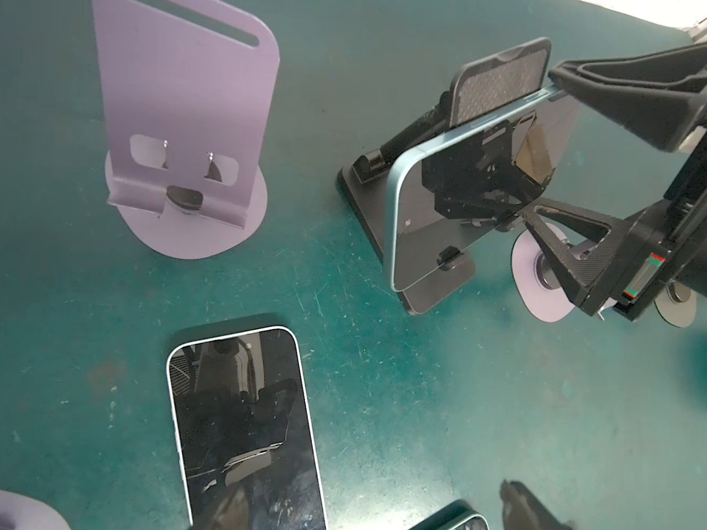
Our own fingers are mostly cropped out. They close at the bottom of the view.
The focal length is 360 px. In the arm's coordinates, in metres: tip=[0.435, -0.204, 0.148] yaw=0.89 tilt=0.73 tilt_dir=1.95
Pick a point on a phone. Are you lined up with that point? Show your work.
Phone: pixel (242, 418)
Where the gripper would land if it went straight down: (279, 429)
Offset right in the picture: about -0.021 m
Offset up in the picture: about 0.008 m
Picture right, in the arm's axes = (cos(yaw), sin(yaw)) = (cos(0.89), sin(0.89)) = (0.629, 0.777)
Picture up, in the arm's axes = (-sin(yaw), cos(yaw)) = (-0.777, 0.629)
Move = offset right * picture right + offset up * picture up = -0.021 * (0.629, 0.777) + 0.008 * (-0.777, 0.629) = (-0.019, -0.011) m
Goal = tip + move = (0.435, -0.204) + (-0.019, -0.011) = (0.416, -0.215) m
Length of the move = sqrt((-0.019)^2 + (-0.011)^2) = 0.022 m
Lined up (within 0.02 m)? 0.022 >= 0.02, so no
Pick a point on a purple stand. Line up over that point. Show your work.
Purple stand: pixel (188, 83)
Where the gripper would land if it went straight down: (279, 429)
Offset right in the picture: about -0.053 m
Offset up in the picture: about 0.134 m
Picture right, in the arm's axes = (cos(yaw), sin(yaw)) = (cos(0.89), sin(0.89)) = (0.629, 0.777)
Picture up, in the arm's axes = (-sin(yaw), cos(yaw)) = (-0.777, 0.629)
Move = offset right * picture right + offset up * picture up = -0.053 * (0.629, 0.777) + 0.134 * (-0.777, 0.629) = (-0.137, 0.043) m
Goal = tip + move = (0.435, -0.204) + (-0.137, 0.043) = (0.298, -0.161) m
Length of the move = sqrt((-0.137)^2 + 0.043^2) = 0.144 m
Lined up to begin with (within 0.02 m)? 0.144 >= 0.02, so no
